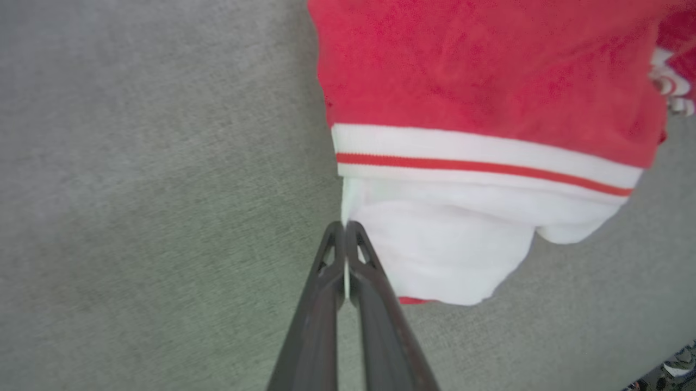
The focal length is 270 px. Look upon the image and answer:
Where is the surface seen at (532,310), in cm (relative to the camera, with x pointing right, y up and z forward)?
(10.9, -7.2, 15.3)

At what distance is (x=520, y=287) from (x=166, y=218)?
0.192 meters

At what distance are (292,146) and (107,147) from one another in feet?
0.292

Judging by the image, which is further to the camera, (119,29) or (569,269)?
(569,269)

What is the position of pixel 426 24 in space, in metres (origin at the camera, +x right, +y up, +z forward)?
(0.039, 0.082, 0.131)

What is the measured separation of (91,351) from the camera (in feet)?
0.408

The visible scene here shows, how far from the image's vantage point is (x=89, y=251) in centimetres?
12.4

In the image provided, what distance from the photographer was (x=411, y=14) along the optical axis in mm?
131

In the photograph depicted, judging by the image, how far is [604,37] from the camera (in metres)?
0.144

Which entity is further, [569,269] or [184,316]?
[569,269]

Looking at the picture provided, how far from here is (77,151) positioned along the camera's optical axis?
0.408 ft

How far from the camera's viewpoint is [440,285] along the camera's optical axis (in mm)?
126

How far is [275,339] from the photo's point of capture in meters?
0.134

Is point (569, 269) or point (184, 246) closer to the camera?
point (184, 246)

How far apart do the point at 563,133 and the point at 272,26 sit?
15.7 cm

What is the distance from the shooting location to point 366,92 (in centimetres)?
12.5

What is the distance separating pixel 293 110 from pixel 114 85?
8.9 centimetres

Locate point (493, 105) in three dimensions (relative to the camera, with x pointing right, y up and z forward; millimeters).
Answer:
(73, 41, 131)

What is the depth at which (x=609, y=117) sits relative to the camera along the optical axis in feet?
0.458

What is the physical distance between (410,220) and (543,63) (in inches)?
4.41

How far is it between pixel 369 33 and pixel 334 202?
0.085m
